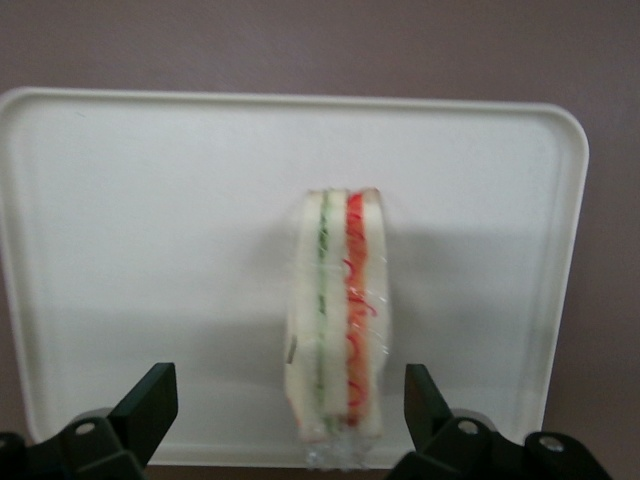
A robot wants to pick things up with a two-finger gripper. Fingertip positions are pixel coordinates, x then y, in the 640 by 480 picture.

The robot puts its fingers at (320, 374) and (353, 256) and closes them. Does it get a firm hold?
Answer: No

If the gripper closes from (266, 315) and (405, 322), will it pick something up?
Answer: Yes

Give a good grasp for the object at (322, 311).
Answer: [[271, 316], [400, 318]]

